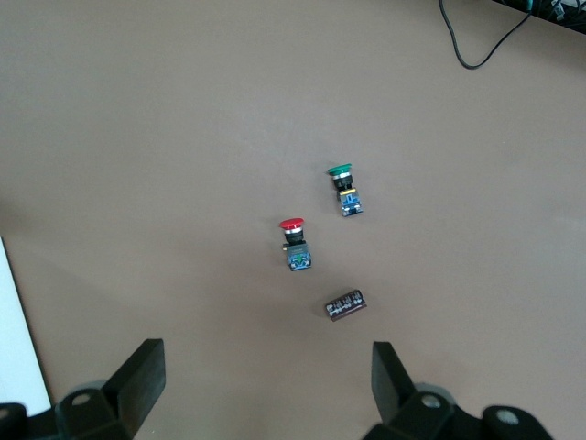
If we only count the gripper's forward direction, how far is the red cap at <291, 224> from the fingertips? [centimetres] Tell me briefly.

39.0 centimeters or so.

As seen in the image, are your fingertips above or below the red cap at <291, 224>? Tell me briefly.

The fingertips appear below the red cap at <291, 224> in the image.

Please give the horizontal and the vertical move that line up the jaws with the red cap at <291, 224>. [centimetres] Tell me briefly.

I'd say 0.9 centimeters to the right and 1.1 centimeters up.

